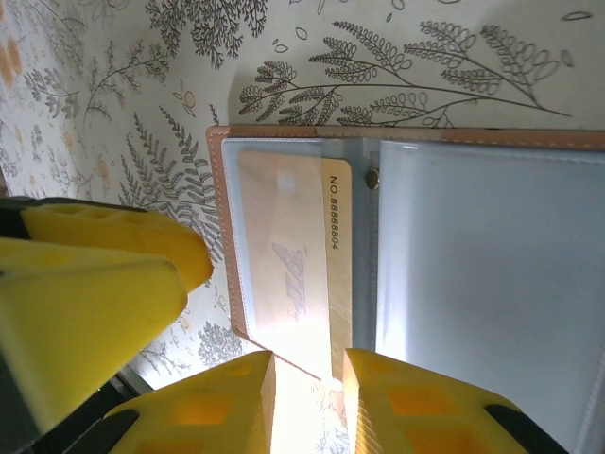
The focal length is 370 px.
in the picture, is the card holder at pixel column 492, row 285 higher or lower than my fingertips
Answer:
higher
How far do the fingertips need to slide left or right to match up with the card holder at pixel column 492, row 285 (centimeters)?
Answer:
right 4.8
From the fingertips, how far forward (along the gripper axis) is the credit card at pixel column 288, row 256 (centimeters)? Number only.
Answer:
5.3
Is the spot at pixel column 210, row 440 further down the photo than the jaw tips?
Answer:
yes
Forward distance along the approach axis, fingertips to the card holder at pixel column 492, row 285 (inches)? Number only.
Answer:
0.5
